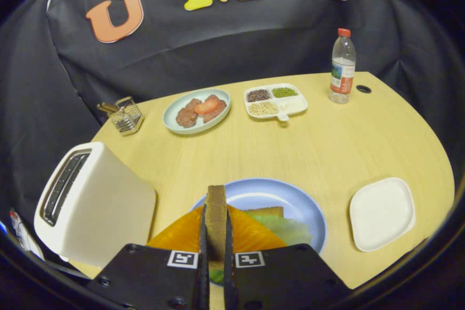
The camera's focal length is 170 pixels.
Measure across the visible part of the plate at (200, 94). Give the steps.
True span ≈ 20.6 cm
Edges: (163, 122), (230, 100)
Span in pixels = √((230 − 163)² + (122 − 100)²) = 71 px
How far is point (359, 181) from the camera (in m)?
0.222
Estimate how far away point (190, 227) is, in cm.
10.2
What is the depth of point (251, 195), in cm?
25.6
